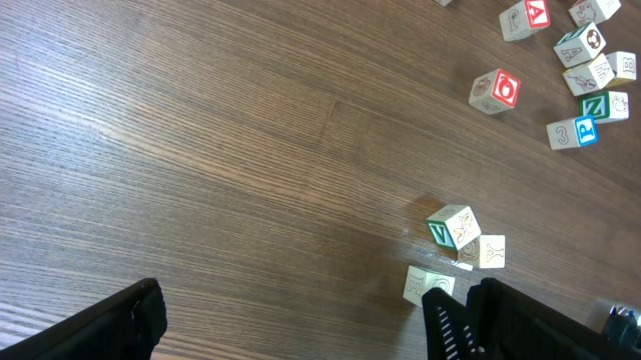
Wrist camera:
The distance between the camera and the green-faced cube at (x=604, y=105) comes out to 0.356 meters.
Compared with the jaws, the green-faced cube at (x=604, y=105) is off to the right.
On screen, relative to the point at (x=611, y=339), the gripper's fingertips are higher.
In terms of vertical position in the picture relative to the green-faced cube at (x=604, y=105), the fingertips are further down.
